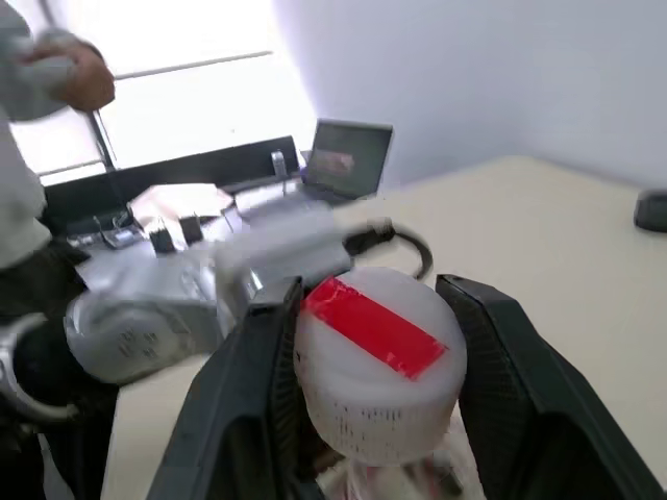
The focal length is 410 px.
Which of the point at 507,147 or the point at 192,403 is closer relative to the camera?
the point at 192,403

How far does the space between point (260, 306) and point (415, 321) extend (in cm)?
3.1

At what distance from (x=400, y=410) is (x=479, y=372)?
0.016 metres

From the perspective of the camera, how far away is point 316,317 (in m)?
0.086

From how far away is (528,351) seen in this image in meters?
0.065

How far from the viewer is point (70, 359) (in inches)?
9.47

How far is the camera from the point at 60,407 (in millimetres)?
252

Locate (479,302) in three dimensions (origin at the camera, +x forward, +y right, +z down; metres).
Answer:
(0.077, 0.028, 0.009)

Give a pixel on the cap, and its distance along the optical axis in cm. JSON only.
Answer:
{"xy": [374, 366], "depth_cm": 7.6}

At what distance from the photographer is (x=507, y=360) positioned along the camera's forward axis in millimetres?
64

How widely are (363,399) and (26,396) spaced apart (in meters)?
0.255

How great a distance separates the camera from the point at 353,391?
7.4 cm

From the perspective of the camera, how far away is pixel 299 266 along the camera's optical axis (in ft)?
0.435

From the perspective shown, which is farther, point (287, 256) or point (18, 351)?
point (18, 351)

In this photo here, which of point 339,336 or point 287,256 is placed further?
point 287,256

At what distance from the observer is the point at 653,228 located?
1.733 ft

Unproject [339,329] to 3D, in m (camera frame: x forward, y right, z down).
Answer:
(0.082, 0.002, 0.015)
